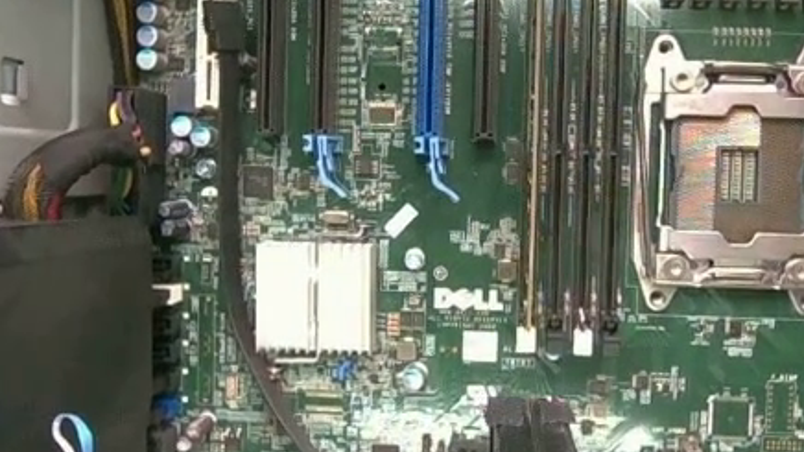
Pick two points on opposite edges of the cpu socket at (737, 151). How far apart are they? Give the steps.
Physical size ~ 8.3 cm
Edge pixels: (733, 286), (741, 63)
Apparent size = sqrt((741 - 733)**2 + (286 - 63)**2) = 223 px
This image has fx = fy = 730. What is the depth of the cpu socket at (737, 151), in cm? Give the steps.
Depth = focal length * physical size / apparent size = 730 * 8.3 / 223 = 27.2 cm
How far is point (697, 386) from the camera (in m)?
0.28
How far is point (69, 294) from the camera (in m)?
0.21
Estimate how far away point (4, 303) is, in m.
0.19
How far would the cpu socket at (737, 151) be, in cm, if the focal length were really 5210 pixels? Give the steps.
Depth = focal length * physical size / apparent size = 5210 * 8.3 / 223 = 193.9 cm
